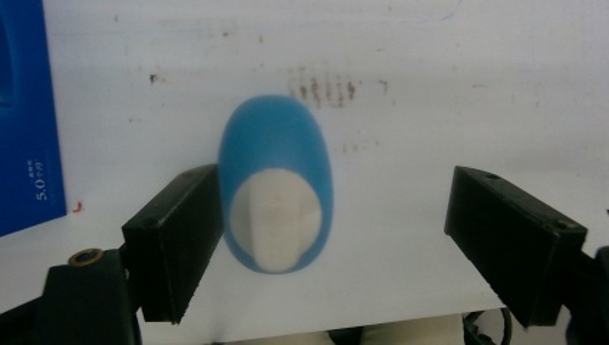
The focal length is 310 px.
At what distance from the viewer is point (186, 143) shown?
0.28m

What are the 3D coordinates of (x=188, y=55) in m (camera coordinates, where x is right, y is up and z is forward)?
(-0.104, 0.105, 0.278)

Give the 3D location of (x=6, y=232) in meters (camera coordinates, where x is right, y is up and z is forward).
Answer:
(-0.210, -0.042, 0.218)

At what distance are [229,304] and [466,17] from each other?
1.185ft

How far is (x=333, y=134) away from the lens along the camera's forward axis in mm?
298

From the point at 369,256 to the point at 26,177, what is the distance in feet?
0.98

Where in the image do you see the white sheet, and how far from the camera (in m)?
(431, 86), 0.303 m

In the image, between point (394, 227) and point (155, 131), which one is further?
point (394, 227)

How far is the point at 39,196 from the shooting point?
9.78 inches

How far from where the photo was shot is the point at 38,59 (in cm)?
25.3

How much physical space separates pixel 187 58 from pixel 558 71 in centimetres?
36.4

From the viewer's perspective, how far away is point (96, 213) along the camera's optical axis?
0.28 m

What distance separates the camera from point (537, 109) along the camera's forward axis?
0.32m

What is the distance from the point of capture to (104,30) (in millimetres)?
269

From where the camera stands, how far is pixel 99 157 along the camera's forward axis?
0.28 m

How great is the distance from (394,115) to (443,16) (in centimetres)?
10.5

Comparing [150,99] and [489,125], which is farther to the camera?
[489,125]
